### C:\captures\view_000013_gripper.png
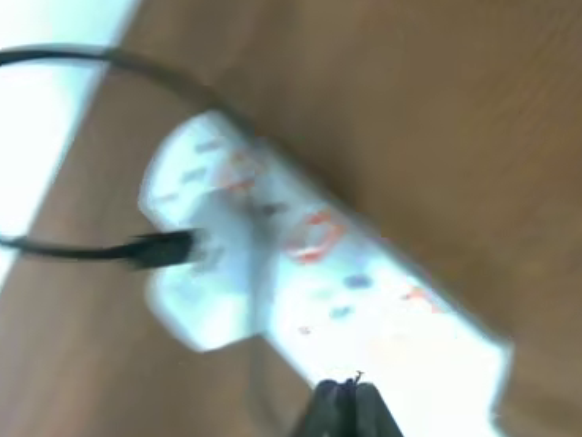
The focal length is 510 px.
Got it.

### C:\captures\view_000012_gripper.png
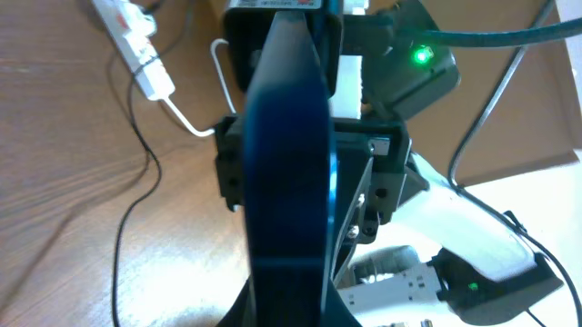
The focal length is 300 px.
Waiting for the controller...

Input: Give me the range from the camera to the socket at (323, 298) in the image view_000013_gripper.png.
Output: ~238 millimetres.
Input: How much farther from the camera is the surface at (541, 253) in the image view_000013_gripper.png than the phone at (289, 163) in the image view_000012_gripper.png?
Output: 158 millimetres.
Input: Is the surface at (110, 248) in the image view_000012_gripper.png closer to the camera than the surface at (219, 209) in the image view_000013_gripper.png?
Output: No.
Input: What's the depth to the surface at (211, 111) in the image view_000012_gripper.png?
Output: ~677 millimetres.
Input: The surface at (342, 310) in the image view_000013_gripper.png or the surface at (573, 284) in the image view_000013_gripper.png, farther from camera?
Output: The surface at (342, 310) in the image view_000013_gripper.png.
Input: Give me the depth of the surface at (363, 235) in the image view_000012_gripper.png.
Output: ~172 millimetres.
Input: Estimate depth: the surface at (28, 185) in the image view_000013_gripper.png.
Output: ~406 millimetres.
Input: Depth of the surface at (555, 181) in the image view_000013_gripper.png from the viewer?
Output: ~197 millimetres.
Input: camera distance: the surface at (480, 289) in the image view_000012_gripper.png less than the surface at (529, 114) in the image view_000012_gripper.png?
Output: Yes.
